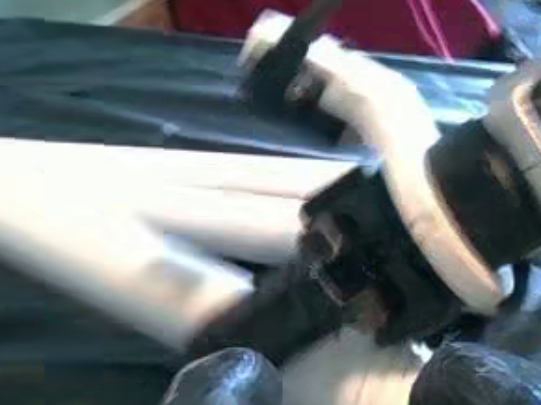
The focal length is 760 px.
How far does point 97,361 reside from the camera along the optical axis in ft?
1.02

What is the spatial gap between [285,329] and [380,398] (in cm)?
3.9

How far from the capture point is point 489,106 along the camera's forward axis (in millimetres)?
233

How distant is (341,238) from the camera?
234 millimetres

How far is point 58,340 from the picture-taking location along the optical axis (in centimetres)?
32.8

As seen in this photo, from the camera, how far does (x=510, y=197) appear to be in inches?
8.83

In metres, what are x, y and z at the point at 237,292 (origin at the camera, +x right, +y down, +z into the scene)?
(-0.013, 0.035, 0.285)

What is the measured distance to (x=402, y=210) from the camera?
22.7 centimetres

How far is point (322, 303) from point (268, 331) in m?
0.02

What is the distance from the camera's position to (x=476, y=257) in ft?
0.73

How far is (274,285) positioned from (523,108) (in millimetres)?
97

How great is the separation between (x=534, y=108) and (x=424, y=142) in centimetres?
3.4

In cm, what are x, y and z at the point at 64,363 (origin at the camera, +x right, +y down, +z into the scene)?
(-8.7, 6.8, 31.4)

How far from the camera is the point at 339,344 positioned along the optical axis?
25.5 centimetres

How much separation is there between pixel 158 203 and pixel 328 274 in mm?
154

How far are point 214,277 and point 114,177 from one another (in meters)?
0.11

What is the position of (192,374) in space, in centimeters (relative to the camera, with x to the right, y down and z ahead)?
(-0.9, 2.0, 8.5)

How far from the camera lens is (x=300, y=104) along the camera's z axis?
261 millimetres
